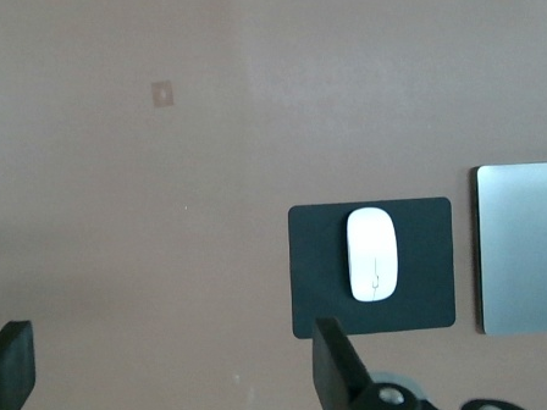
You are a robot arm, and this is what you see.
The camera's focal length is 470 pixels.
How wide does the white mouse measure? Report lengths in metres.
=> Probably around 0.058 metres.
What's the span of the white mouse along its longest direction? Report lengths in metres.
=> I'd say 0.112 metres.
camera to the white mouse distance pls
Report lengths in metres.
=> The white mouse sits about 0.563 metres away.
